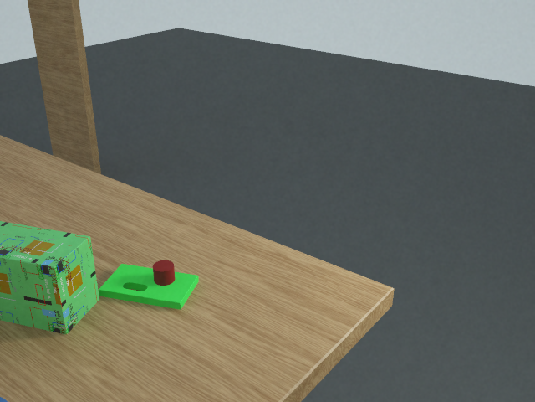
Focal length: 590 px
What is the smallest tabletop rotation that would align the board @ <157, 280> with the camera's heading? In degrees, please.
76°.

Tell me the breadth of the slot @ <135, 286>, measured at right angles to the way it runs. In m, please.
0.014 m.

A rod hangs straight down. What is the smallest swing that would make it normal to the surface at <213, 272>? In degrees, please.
0°.

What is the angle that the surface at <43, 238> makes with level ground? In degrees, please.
0°.

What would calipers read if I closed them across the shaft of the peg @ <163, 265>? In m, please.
0.026 m.

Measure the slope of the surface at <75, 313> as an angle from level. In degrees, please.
90°.

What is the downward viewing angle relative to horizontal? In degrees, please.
27°.

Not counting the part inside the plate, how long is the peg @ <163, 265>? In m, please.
0.020 m.

